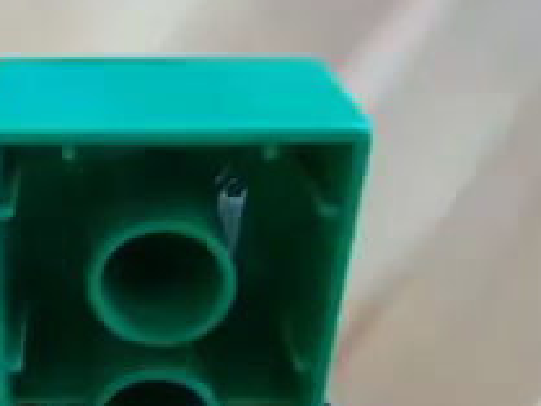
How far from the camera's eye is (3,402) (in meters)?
0.07

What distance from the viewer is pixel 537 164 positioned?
0.29m

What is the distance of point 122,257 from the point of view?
80mm

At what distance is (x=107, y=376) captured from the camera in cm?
7.5

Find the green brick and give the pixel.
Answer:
(166, 386)

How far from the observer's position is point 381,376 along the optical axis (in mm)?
262

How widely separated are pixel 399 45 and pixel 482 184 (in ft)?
0.17

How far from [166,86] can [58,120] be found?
13mm

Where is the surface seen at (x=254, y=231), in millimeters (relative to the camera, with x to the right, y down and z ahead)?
(-2, 3, 82)

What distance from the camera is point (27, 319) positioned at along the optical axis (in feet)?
0.26

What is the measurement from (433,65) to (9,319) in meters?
0.24

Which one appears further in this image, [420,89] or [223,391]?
[420,89]

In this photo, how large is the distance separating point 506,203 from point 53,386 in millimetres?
227

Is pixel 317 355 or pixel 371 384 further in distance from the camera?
pixel 371 384

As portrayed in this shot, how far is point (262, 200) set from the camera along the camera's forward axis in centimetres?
7.9

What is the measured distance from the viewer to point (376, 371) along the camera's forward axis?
26.3 centimetres

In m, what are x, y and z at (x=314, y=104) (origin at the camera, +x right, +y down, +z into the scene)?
(0.003, -0.008, 0.073)
